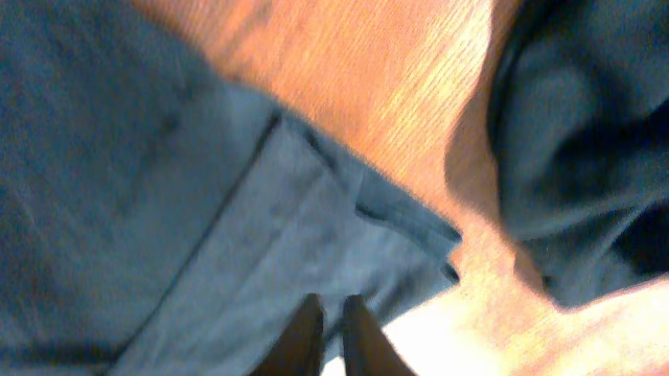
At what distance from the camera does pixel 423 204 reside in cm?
18.3

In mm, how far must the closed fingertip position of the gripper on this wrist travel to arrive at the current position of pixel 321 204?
101

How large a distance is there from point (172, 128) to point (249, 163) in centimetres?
4.8

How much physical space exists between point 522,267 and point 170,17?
227mm

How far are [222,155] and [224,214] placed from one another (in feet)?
0.127

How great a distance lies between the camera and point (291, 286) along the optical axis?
219mm

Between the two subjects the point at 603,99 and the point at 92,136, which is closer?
the point at 603,99

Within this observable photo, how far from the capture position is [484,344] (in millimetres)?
221

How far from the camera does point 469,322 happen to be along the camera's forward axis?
0.705 feet

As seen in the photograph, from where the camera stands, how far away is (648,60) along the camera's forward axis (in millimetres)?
115

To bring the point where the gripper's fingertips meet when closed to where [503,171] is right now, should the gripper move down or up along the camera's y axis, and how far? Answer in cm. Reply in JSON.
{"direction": "up", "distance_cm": 4.1}

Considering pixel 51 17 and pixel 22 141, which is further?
pixel 22 141

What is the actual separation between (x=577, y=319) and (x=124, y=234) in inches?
11.62

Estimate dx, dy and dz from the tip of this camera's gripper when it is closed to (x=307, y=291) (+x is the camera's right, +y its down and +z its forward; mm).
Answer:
(-15, 33, 124)

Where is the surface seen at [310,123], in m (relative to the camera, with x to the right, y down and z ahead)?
(-0.011, -0.033, 0.175)

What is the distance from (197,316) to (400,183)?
18.4 cm

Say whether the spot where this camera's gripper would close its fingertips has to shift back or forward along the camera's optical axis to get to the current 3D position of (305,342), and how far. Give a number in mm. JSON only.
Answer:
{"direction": "back", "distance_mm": 29}

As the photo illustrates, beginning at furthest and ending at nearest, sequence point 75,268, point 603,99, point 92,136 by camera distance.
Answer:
point 75,268 > point 92,136 > point 603,99

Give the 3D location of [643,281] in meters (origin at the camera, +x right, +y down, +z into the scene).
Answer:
(0.157, 0.048, 0.169)

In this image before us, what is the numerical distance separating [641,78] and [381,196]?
0.377ft

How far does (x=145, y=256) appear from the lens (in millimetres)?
240

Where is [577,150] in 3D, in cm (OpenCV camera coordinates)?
(10.3, -1.5, 14.0)

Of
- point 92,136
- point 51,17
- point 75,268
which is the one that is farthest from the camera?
point 75,268

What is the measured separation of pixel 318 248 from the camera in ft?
0.669

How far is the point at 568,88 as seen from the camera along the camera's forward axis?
0.132 metres

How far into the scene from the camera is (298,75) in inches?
6.50

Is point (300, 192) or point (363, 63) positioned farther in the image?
point (300, 192)
